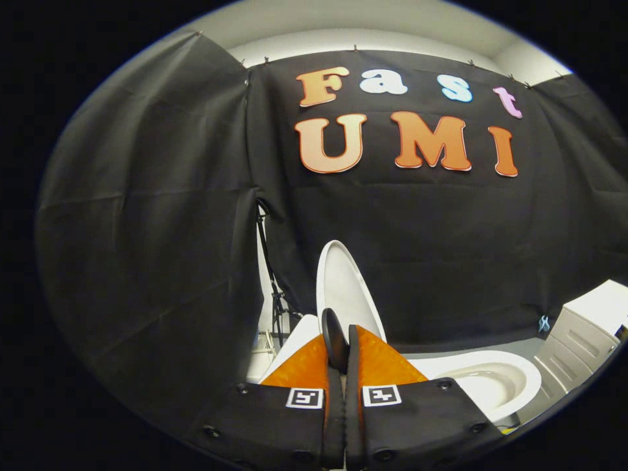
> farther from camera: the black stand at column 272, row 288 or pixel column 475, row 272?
the black stand at column 272, row 288
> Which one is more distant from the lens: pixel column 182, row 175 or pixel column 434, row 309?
pixel column 434, row 309
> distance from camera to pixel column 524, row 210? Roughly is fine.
28 inches
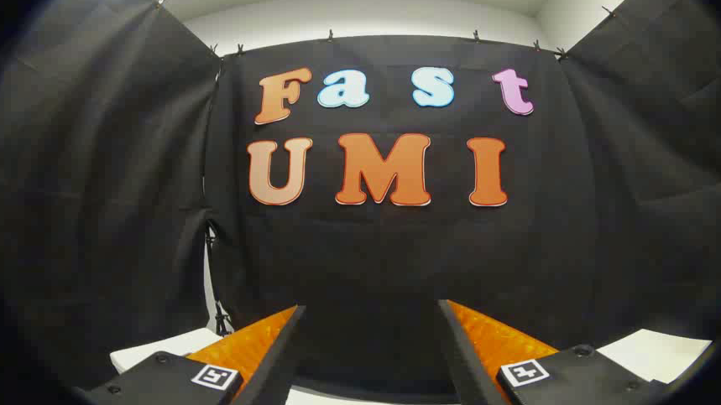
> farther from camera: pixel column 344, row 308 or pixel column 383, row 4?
pixel column 383, row 4
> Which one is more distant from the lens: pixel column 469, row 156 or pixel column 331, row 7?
pixel column 331, row 7
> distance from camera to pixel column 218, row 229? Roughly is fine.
50 inches
